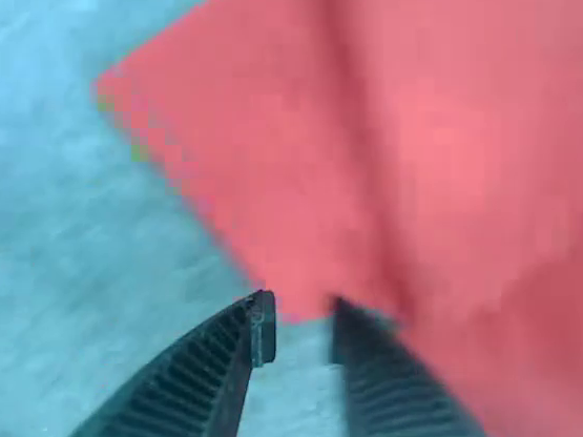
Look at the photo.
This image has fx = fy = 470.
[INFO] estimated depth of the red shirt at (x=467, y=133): 15.3 cm
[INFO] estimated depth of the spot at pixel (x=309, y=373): 20.1 cm
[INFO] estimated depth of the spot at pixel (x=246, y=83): 15.2 cm
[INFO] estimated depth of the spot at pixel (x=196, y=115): 15.6 cm
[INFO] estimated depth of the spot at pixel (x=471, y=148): 15.5 cm
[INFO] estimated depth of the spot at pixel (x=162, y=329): 19.4 cm
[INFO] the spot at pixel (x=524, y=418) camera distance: 19.9 cm
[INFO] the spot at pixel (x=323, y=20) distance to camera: 14.3 cm
